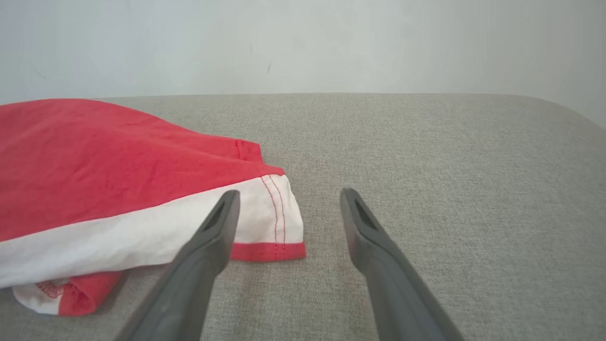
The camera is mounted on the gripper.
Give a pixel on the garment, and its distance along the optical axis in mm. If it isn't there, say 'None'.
[72, 161], 153 mm
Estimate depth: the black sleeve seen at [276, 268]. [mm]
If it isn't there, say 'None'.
None
